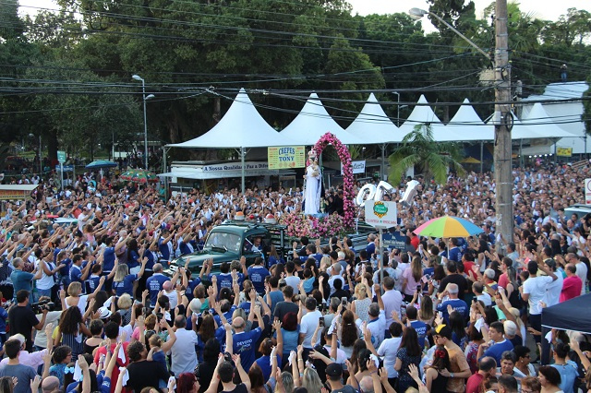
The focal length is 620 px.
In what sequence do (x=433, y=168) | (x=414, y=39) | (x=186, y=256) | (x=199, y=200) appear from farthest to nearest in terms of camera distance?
(x=414, y=39), (x=433, y=168), (x=199, y=200), (x=186, y=256)

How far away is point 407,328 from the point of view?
668 cm

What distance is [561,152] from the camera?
164 feet

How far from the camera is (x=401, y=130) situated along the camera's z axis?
40.2m

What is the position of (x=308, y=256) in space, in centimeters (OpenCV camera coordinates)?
(26, 118, 1217)

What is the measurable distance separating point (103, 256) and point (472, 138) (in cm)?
3487

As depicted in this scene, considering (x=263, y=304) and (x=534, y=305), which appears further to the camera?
(x=534, y=305)

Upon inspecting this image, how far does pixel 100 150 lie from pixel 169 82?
33049mm

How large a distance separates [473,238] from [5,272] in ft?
33.4

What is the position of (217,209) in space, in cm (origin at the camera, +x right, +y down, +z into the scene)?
(-256, 44, 2020)

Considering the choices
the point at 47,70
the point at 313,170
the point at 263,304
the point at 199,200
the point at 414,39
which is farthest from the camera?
the point at 414,39

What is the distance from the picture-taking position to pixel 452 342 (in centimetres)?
662

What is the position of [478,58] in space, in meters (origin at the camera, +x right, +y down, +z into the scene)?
(16.31, -12.28, 54.81)

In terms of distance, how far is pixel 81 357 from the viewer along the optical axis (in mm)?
5805

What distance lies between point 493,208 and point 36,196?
775 inches

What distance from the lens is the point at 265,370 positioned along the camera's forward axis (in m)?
6.71

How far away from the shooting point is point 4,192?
1994 centimetres

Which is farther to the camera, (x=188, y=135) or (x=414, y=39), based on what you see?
(x=414, y=39)

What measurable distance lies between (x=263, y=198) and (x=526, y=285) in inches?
611

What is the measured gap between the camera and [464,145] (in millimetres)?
55344

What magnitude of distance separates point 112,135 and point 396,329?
33.6 metres

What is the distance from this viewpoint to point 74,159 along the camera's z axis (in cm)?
5166

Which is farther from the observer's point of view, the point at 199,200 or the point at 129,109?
the point at 129,109
